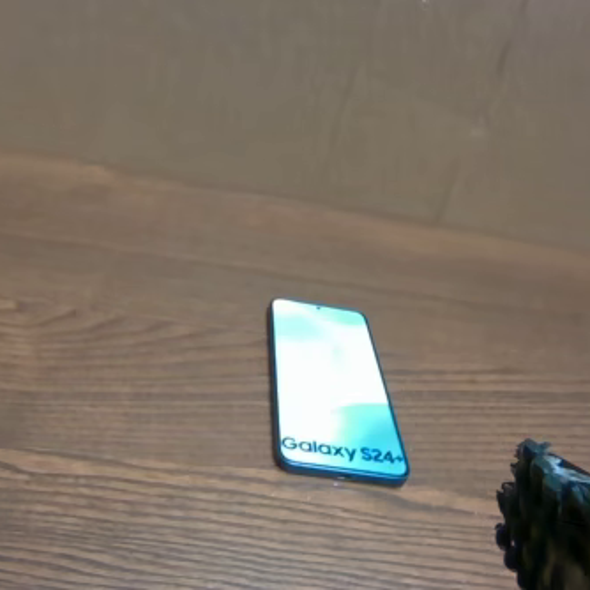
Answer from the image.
side offset from the fingertips to the phone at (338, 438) (millimeters; count right as positive) = 52
forward TCP travel left to the phone (millimeters) = 178
